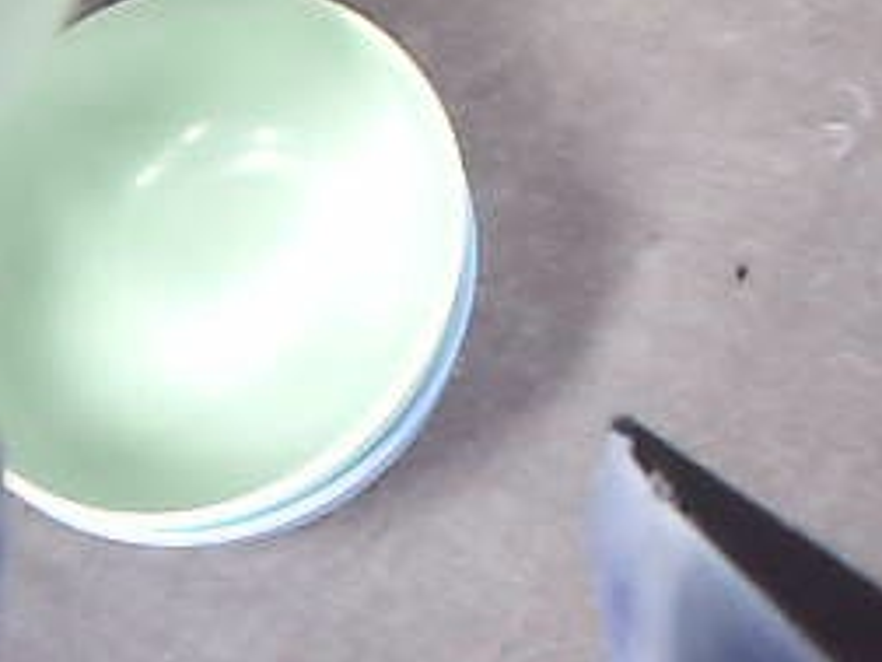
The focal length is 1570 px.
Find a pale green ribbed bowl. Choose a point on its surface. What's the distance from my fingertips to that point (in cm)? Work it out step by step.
Where the fingertips would meet: at (302, 460), depth ≈ 13.4 cm
Pale green ribbed bowl: at (187, 274), depth ≈ 42.8 cm
Forward = object depth - fingertip depth = 42.8 - 13.4 = 29.4 cm
Right of the fingertips ≈ -3.2 cm
Down from the fingertips ≈ 0.6 cm
Total distance = sqrt(forward^2 + right^2 + down^2) = sqrt(29.4^2 + (-3.2)^2 + 0.6^2) = 29.6 cm
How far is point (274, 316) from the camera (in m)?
0.420
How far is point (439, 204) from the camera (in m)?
0.377
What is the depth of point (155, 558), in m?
0.409
